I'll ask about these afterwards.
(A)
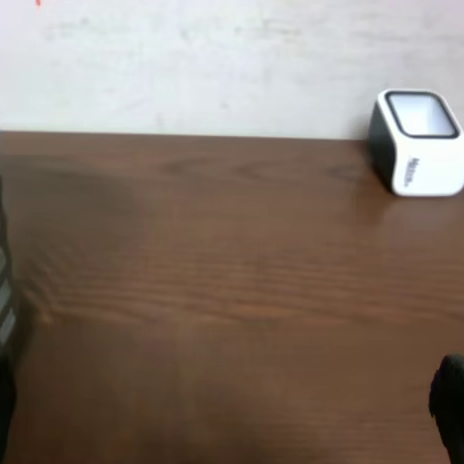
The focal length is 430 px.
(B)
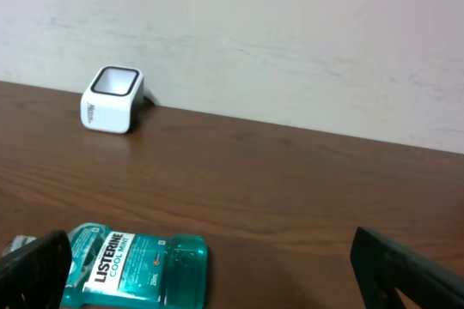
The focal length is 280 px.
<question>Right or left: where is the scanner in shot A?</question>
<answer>right</answer>
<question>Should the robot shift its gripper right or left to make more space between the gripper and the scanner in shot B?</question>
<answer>right</answer>
